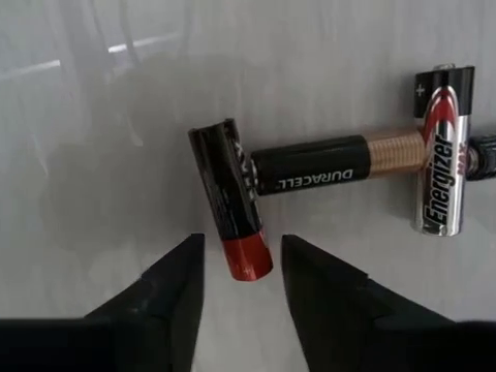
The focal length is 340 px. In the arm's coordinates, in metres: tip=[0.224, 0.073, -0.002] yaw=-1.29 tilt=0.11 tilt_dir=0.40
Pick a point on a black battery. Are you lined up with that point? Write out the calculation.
Black battery: at (227, 186)
Spot straight below the gripper: (243, 245)
Gap right in the image ≈ -0.006 m
Gap up in the image ≈ 0.022 m
Image right, in the arm's axes = (cos(yaw), sin(yaw)) = (cos(-1.29), sin(-1.29)) = (0.277, -0.961)
Image up, in the arm's axes = (-sin(yaw), cos(yaw)) = (0.961, 0.277)
Move = gap right × image right + gap up × image up = -0.006 × (0.277, -0.961) + 0.022 × (0.961, 0.277) = (0.019, 0.012) m
Goal = tip + move = (0.224, 0.073) + (0.019, 0.012) = (0.243, 0.085) m
Distance to move = √(0.019² + 0.012²) = 0.022 m
Lined up (within 0.02 m)? 0.022 ≥ 0.02, so no
